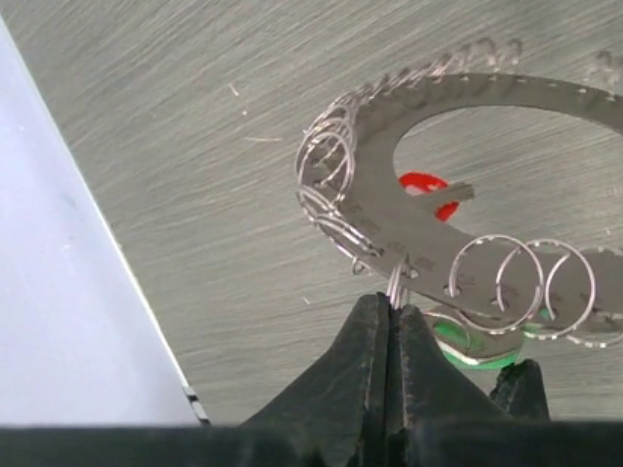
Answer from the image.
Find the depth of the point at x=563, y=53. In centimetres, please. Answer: The camera is 31.3 centimetres from the point at x=563, y=53.
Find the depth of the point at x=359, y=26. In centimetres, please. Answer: The camera is 38.7 centimetres from the point at x=359, y=26.
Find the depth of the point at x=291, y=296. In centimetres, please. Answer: The camera is 52.4 centimetres from the point at x=291, y=296.
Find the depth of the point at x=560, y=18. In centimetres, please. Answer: The camera is 30.8 centimetres from the point at x=560, y=18.
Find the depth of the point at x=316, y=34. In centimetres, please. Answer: The camera is 41.1 centimetres from the point at x=316, y=34.
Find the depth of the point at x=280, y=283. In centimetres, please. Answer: The camera is 52.8 centimetres from the point at x=280, y=283.
